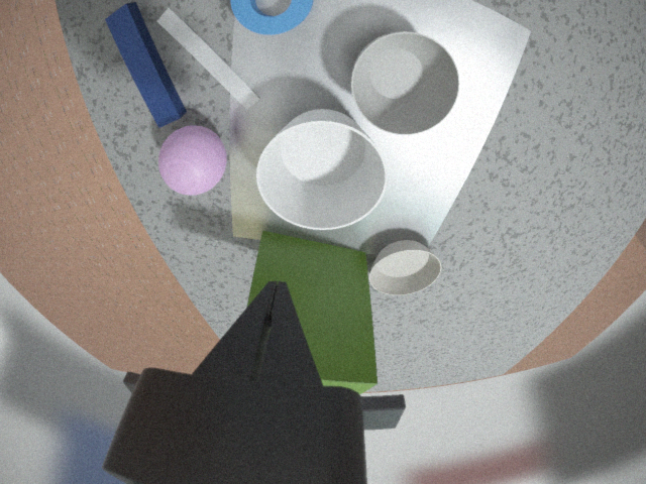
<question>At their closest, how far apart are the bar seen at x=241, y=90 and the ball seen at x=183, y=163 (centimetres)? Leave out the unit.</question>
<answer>4</answer>
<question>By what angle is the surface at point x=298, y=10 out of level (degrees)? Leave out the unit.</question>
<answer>0</answer>
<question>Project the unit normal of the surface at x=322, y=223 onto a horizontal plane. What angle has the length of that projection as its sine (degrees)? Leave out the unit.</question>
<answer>78</answer>
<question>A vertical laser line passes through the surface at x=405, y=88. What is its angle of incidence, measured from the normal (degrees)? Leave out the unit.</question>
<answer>0</answer>
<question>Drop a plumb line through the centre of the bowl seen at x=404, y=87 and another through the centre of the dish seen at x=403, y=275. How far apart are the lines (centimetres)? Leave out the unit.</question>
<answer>25</answer>
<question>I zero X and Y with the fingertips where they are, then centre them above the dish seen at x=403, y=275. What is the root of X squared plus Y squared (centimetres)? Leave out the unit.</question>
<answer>22</answer>
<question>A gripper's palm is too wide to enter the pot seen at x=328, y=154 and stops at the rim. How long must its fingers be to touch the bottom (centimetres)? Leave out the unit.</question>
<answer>5</answer>
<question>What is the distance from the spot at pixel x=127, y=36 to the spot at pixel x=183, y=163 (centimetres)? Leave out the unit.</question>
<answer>14</answer>
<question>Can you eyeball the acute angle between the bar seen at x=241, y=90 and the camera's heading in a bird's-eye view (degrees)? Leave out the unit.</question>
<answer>37</answer>
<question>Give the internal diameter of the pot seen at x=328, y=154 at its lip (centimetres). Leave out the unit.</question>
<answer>11</answer>
